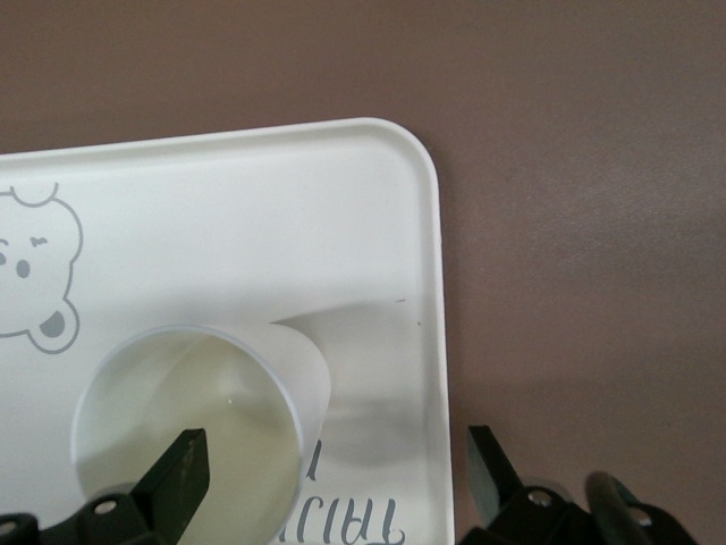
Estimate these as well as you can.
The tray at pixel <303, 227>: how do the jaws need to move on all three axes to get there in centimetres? left by 1.9; up by 7.6; forward by 5.6
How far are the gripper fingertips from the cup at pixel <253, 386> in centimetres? 6.6
